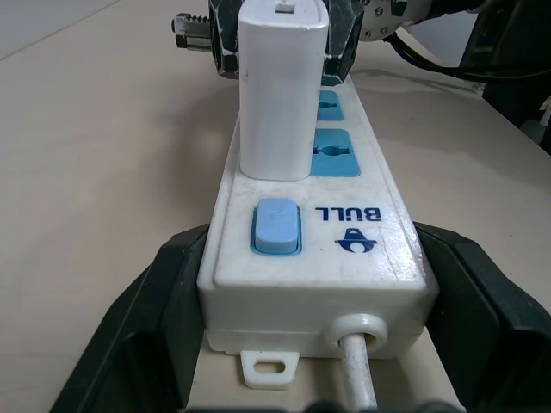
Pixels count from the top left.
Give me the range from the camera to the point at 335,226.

3.5 inches

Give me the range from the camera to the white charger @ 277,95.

3.4 inches

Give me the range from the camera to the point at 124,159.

6.6 inches

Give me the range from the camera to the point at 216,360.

3.6 inches

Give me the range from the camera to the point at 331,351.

3.6 inches

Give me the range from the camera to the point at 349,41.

3.9 inches

